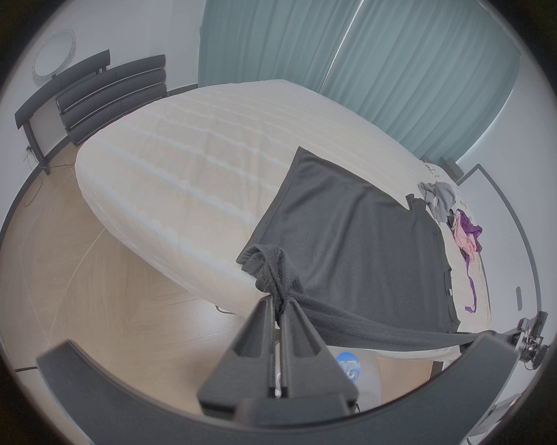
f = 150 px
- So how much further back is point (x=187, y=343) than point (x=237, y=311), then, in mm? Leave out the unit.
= 173
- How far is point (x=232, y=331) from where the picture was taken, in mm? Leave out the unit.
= 469
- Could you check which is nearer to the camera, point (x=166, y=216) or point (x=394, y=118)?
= point (x=166, y=216)
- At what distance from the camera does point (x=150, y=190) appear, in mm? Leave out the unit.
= 190
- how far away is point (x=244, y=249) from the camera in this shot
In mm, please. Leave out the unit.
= 191
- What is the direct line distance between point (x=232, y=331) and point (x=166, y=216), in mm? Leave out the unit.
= 501
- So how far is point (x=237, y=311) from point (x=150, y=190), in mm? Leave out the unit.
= 238
